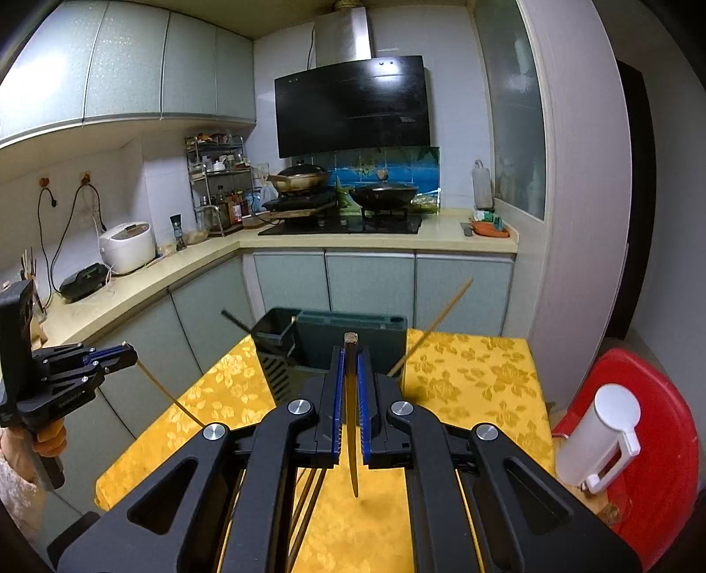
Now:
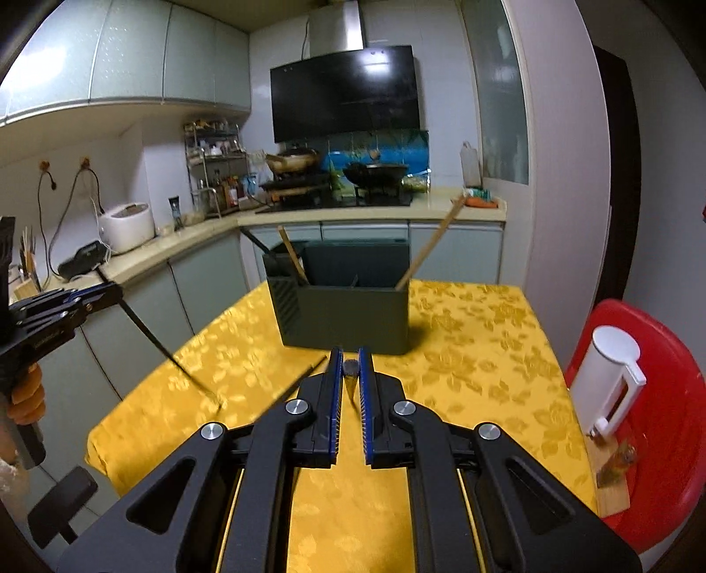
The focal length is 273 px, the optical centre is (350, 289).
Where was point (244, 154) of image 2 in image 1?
[248, 168]
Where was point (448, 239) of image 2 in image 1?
[455, 272]
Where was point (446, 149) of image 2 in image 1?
[457, 167]
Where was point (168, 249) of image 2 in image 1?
[168, 277]
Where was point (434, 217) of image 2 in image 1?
[442, 247]
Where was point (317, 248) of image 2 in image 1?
[309, 324]
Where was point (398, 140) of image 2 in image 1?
[408, 157]
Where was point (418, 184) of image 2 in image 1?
[427, 204]
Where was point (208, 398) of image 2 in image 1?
hidden
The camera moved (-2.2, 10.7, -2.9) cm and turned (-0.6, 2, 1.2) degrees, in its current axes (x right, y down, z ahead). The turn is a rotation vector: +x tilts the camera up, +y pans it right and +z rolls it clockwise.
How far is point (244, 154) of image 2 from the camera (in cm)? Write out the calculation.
In image 1: (248, 168)
Lens distortion: too large to triangulate
Depth by eye ≈ 149.3 cm
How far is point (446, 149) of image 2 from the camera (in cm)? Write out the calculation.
In image 1: (457, 167)
Lens distortion: too large to triangulate
Depth by eye ≈ 131.3 cm
